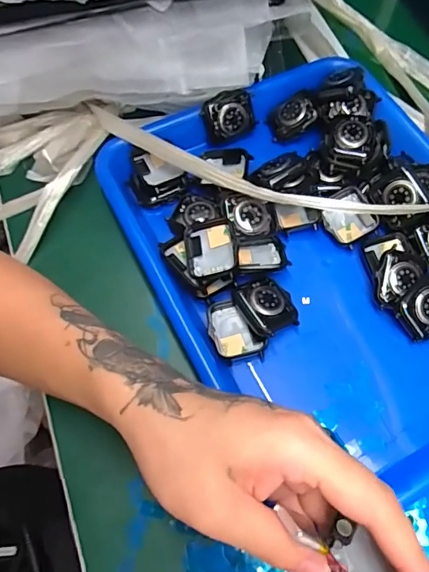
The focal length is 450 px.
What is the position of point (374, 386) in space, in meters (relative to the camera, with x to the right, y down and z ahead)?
(0.113, 0.071, 0.301)

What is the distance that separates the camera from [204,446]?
191 mm

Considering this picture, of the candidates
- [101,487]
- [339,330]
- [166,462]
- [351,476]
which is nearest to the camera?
[351,476]

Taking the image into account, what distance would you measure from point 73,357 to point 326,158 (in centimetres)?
23.8

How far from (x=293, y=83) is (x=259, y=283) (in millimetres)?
193

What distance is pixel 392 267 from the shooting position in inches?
12.38

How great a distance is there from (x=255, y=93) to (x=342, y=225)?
0.450ft

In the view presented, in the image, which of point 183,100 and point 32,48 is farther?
point 183,100

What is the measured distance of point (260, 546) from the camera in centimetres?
18.7

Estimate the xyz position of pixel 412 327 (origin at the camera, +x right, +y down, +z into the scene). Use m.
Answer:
(0.141, 0.030, 0.303)

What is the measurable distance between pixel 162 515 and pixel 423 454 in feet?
0.565

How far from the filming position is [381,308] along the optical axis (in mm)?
318

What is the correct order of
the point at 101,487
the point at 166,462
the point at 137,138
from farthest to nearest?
the point at 137,138
the point at 101,487
the point at 166,462

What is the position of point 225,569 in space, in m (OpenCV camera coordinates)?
(0.008, 0.171, 0.265)

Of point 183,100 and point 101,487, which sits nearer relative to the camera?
point 101,487

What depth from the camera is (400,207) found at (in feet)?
1.047

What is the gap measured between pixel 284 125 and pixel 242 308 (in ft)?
0.565

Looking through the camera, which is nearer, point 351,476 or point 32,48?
point 351,476

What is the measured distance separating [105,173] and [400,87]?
0.298 metres

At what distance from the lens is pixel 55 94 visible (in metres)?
0.362

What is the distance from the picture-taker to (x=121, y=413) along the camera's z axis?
21.6cm

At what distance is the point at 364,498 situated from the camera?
0.167 meters

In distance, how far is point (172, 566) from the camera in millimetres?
269
